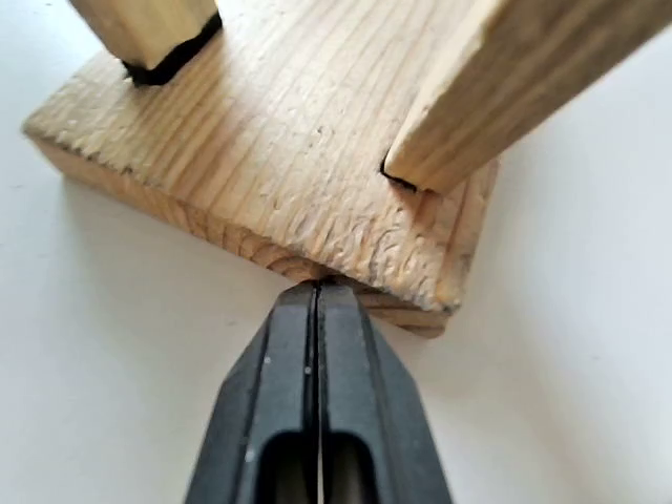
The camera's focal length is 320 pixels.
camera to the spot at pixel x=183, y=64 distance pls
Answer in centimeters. 10.4
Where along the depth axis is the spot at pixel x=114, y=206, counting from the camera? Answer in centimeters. 10.8
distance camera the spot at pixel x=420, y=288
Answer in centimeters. 8.4
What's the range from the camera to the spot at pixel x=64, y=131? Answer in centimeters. 9.4
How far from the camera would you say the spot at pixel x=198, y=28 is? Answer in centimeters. 10.2
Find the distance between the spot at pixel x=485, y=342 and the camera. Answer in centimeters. 9.7
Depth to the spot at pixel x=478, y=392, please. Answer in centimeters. 9.2
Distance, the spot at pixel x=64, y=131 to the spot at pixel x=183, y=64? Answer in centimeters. 4.1
